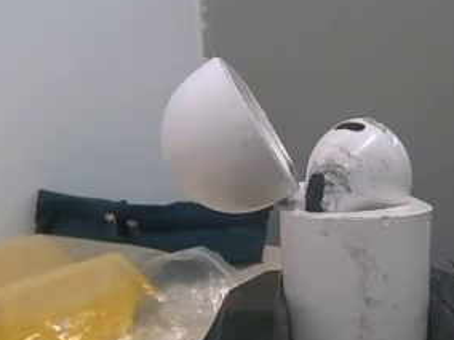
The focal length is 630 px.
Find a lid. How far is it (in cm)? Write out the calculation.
Position in the image: (229, 160)
Opposite edges: (183, 82), (256, 209)
Size in the image = sqrt((256 - 183)^2 + (209 - 82)^2) = 146 px
Real size ≈ 2.0 cm
Depth = focal length * real size / size in the image = 630 * 2.0 / 146 = 8.6 cm
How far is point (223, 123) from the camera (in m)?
0.084
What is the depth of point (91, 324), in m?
0.476
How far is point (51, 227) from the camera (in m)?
0.677
